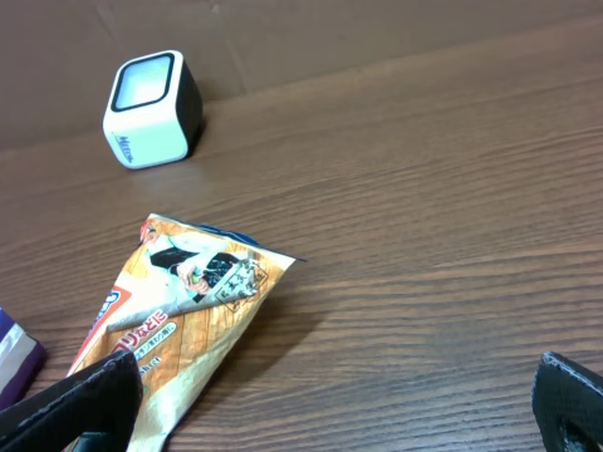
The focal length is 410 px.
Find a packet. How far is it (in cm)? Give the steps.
Location: (200, 275)
Edges: (113, 286), (220, 361)
Size in pixels = √((220 − 113)² + (361 − 286)²) = 131 px
Physical size ≈ 6.9 cm
Distance = focal length × physical size / size in pixels = 410 × 6.9 / 131 = 21.6 cm
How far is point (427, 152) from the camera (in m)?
0.365
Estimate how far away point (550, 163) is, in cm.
31.4
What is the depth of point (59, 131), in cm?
63.5
